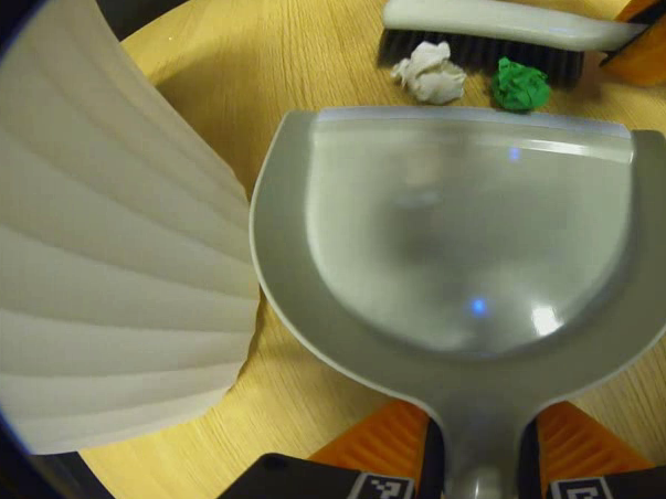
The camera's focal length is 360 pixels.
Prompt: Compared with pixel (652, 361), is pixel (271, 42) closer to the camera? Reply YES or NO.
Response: NO

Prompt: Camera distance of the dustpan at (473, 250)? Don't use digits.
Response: fifteen centimetres

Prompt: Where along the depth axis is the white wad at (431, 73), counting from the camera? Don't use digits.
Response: seventeen centimetres

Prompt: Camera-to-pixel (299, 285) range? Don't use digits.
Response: fifteen centimetres

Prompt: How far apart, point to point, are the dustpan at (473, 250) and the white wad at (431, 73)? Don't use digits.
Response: eleven centimetres

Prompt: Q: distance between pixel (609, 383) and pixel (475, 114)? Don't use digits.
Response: seventeen centimetres

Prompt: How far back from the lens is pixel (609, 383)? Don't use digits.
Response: thirteen centimetres

